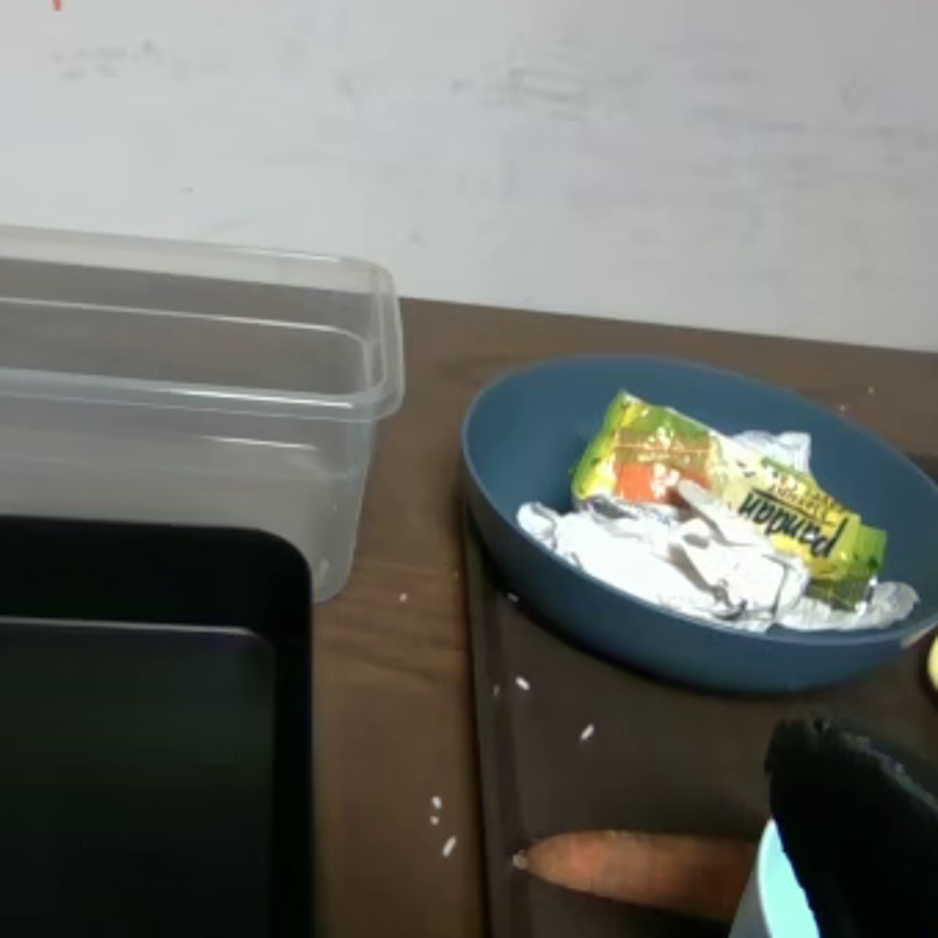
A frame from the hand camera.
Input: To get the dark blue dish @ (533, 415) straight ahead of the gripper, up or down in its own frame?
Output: It's down in the gripper's frame.
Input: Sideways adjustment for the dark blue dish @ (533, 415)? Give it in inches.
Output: It comes to 3.3 in right.
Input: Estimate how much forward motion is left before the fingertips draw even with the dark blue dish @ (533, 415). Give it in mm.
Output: Still 317 mm.
